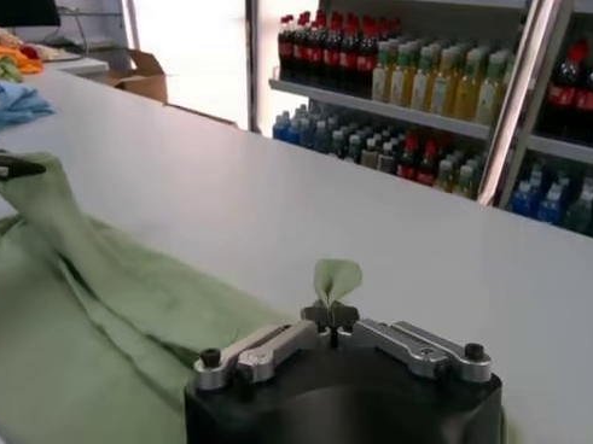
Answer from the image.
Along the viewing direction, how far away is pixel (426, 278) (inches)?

about 16.8 in

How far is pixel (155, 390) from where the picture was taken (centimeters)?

about 30.4 cm

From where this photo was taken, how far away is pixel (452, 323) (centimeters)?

about 36.6 cm

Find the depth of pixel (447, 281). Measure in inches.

about 16.6 in

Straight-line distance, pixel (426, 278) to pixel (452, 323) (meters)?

about 0.070 m

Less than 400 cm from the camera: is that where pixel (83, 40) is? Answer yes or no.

yes

